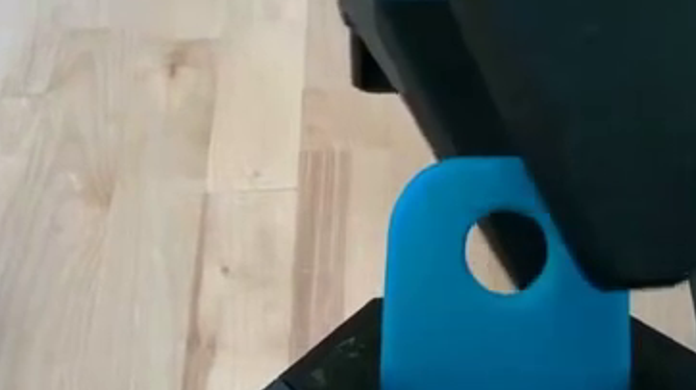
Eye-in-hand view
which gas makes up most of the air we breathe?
nitrogen makes up most of the air we breathe.

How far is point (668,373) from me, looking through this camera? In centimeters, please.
7.0

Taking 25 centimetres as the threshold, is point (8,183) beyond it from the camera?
yes

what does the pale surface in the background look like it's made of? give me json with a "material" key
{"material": "wood"}

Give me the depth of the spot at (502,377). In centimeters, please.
7.7

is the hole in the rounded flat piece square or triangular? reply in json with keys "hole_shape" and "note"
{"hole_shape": "round", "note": "it's neither square nor triangular"}

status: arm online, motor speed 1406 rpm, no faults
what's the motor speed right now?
the motor speed is 1406 rpm.

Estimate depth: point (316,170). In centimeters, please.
32.2

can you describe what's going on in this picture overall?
it's a close-up view over a light wooden surface with visible grain and a few knots. a bright blue flat piece with rounded corners and a hole sits toward the bottom right, next to dark parts that look like a gripper. the left side is just bare wood.

